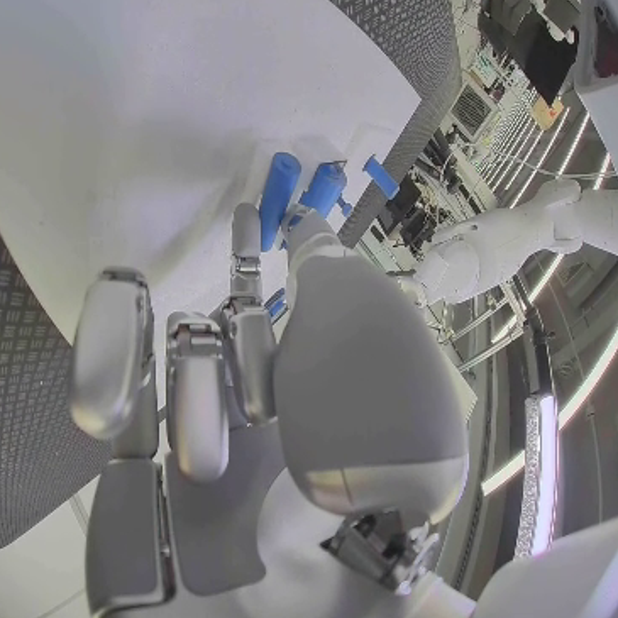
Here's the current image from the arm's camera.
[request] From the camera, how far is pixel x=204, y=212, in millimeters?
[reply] 102
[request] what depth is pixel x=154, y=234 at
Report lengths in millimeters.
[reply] 85
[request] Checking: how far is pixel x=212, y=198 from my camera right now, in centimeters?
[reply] 10.1
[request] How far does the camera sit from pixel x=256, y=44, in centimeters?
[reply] 5.9
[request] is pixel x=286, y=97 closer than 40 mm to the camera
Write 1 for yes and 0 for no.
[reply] 0
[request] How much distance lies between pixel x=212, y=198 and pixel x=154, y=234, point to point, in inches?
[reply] 1.3
